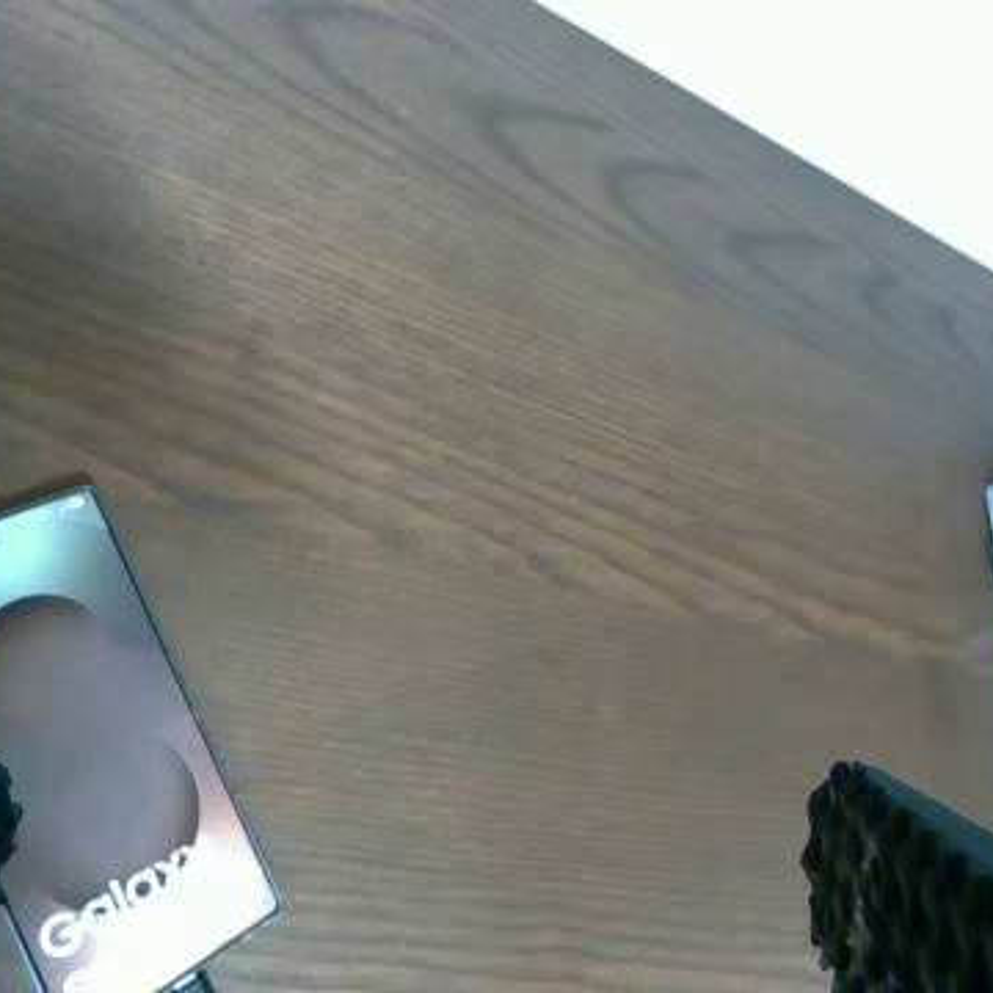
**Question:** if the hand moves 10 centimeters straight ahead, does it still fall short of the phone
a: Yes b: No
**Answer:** a

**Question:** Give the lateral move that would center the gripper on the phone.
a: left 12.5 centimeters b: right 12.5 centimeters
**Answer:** a

